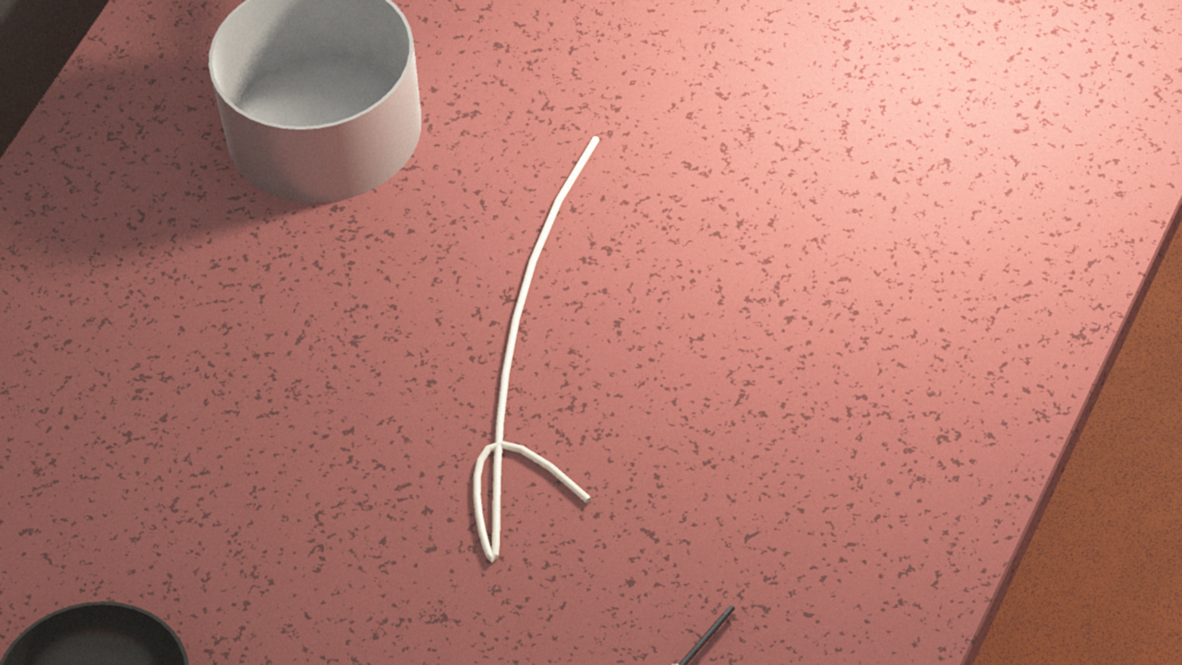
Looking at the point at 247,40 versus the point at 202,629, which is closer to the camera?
the point at 202,629

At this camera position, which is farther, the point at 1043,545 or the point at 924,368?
the point at 1043,545

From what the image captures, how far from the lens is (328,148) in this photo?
11.699ft

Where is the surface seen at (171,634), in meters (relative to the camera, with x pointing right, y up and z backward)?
(-0.317, -0.229, -3.292)

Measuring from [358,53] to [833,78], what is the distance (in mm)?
405

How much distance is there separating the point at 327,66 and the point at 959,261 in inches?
22.79

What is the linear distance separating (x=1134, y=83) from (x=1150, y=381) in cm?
85.4

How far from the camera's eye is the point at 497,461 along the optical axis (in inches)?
135.00

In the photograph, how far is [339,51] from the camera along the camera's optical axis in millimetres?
3712

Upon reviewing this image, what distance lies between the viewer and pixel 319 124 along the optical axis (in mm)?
3670

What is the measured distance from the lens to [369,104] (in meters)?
3.68

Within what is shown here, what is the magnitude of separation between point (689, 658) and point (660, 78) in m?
0.60

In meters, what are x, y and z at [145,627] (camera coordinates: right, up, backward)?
(-0.339, -0.224, -3.313)

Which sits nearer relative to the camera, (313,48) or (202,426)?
(202,426)

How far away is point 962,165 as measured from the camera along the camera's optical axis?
3.60m

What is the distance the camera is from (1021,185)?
3580 millimetres

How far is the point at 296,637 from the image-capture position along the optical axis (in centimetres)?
334.2
